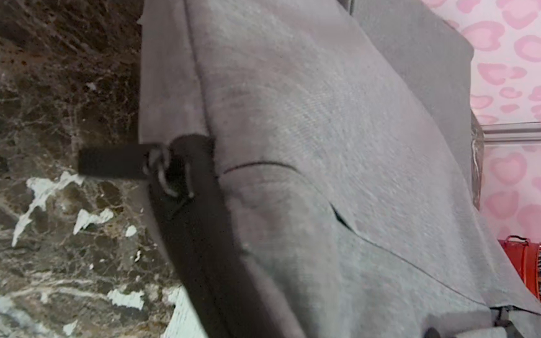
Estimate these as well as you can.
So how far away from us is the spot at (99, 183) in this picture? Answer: roughly 23.3 centimeters
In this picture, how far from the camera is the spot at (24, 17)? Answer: roughly 20.3 centimeters
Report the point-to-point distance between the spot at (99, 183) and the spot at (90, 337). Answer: roughly 7.4 centimeters
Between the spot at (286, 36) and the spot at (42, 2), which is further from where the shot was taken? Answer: the spot at (42, 2)
